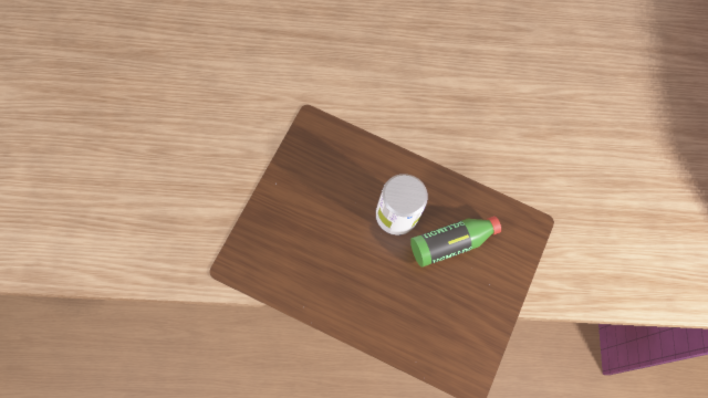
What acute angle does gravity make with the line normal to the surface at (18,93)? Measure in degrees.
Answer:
0
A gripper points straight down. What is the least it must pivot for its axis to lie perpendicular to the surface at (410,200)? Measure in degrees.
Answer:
0
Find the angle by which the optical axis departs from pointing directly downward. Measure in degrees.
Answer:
20
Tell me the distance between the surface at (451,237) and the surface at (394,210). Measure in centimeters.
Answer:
12.1
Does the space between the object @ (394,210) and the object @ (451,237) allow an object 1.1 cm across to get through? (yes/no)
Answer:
yes
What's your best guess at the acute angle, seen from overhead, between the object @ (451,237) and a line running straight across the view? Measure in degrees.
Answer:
21
